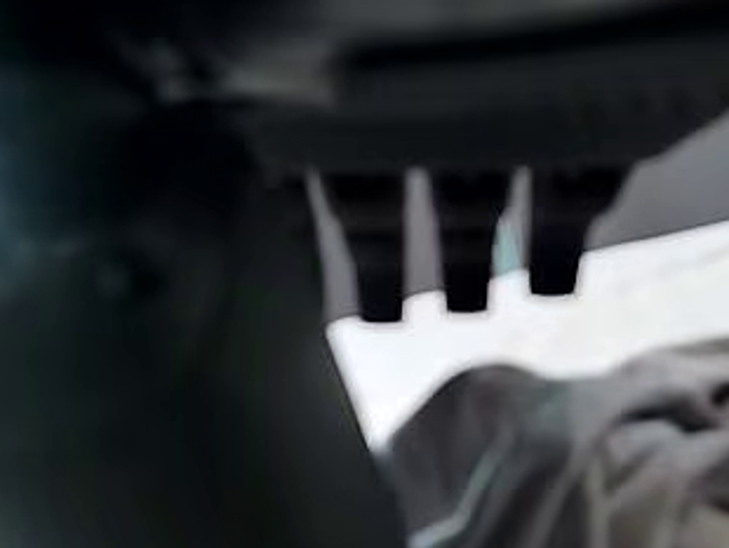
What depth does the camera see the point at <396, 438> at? Approximately 6.3 inches.
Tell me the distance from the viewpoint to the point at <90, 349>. Roughly 2.7 inches from the viewpoint.
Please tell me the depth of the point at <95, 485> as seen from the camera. The depth is 2.9 inches.
